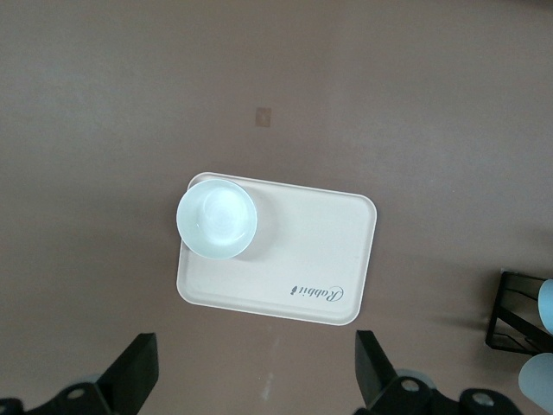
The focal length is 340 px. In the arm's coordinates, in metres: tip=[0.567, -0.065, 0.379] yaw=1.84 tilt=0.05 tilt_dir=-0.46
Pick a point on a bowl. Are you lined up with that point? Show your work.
Bowl: pixel (216, 211)
Where the gripper would land: (280, 219)
Error right in the image ≈ -0.101 m
Error up in the image ≈ 0.017 m
Image right, in the arm's axes = (cos(yaw), sin(yaw)) = (cos(1.84), sin(1.84)) = (-0.266, 0.964)
Image up, in the arm's axes = (-sin(yaw), cos(yaw)) = (-0.964, -0.266)
Move = error right × image right + error up × image up = -0.101 × (-0.266, 0.964) + 0.017 × (-0.964, -0.266) = (0.010, -0.102) m
New position = tip + move = (0.567, -0.065) + (0.010, -0.102) = (0.577, -0.167) m
Distance to move = √(0.010² + (-0.102)²) = 0.102 m
Lined up (within 0.02 m)? 0.102 ≥ 0.02, so no
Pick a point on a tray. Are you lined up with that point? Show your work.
Tray: pixel (304, 264)
Where the gripper would land: (280, 219)
Error right in the image ≈ 0.038 m
Error up in the image ≈ -0.074 m
Image right, in the arm's axes = (cos(yaw), sin(yaw)) = (cos(1.84), sin(1.84)) = (-0.266, 0.964)
Image up, in the arm's axes = (-sin(yaw), cos(yaw)) = (-0.964, -0.266)
Move = error right × image right + error up × image up = 0.038 × (-0.266, 0.964) + (-0.074) × (-0.964, -0.266) = (0.061, 0.056) m
New position = tip + move = (0.567, -0.065) + (0.061, 0.056) = (0.628, -0.009) m
Distance to move = √(0.061² + 0.056²) = 0.083 m
Lined up (within 0.02 m)? 0.083 ≥ 0.02, so no
